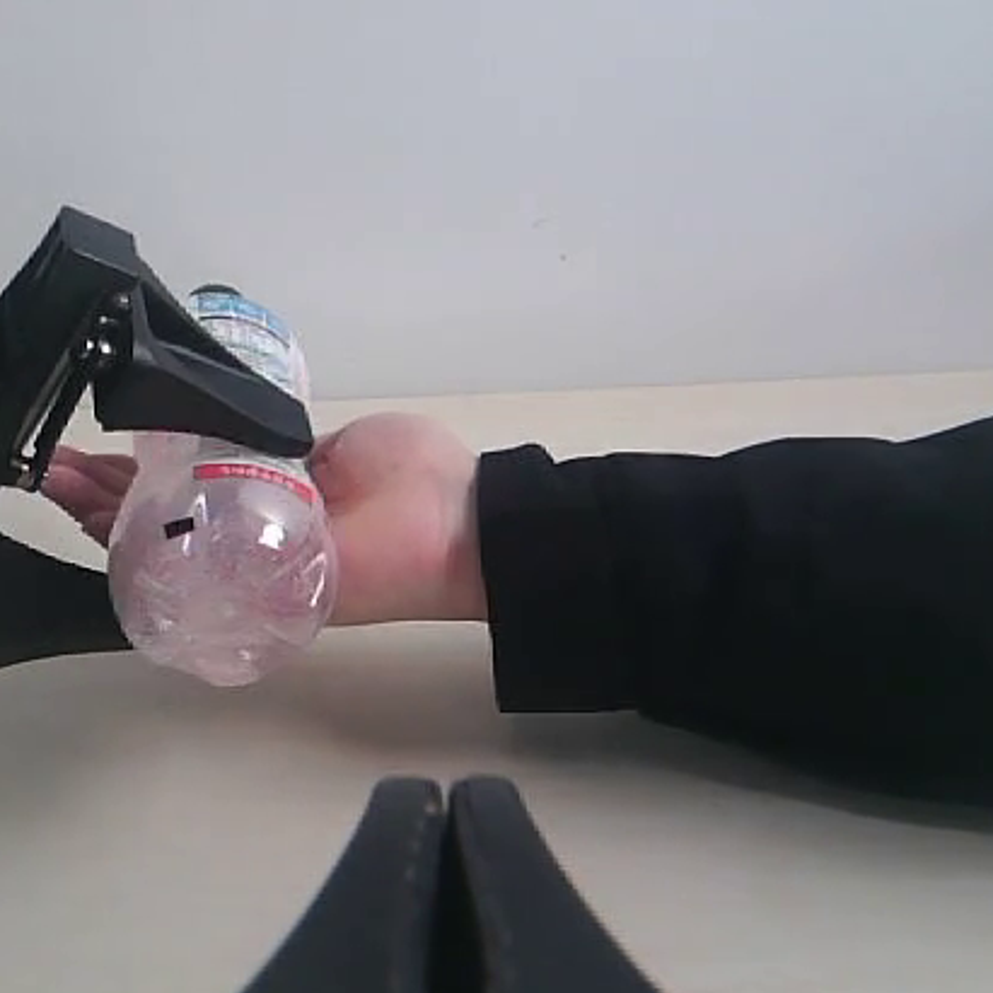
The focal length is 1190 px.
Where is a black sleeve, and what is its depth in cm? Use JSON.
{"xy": [965, 614], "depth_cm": 34.2}
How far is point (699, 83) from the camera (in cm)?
61.2
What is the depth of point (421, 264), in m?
0.661
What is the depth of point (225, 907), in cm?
37.0
